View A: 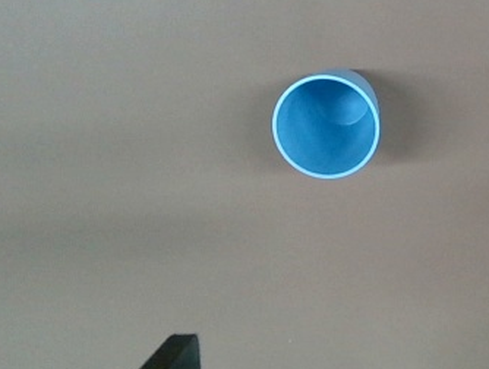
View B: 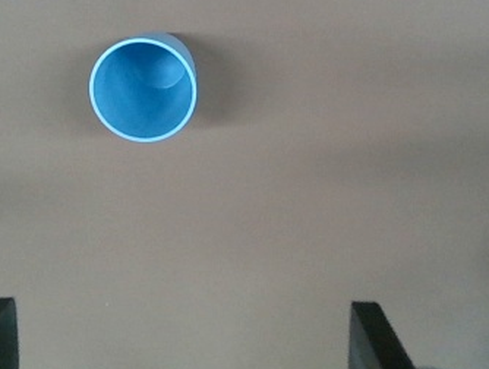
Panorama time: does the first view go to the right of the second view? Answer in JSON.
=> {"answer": "no"}
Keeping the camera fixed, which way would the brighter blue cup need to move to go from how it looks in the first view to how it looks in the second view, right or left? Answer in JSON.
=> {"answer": "left"}
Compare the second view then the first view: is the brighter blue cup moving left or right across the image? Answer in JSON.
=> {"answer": "right"}
